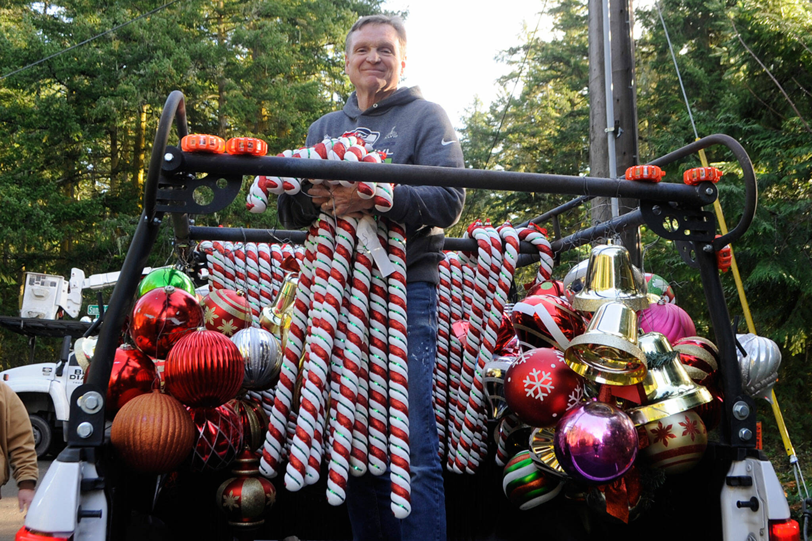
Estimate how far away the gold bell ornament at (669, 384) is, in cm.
220.1
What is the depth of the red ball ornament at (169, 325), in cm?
252.1
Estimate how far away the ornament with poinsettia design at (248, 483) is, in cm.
247.7
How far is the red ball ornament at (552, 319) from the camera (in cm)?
260.0
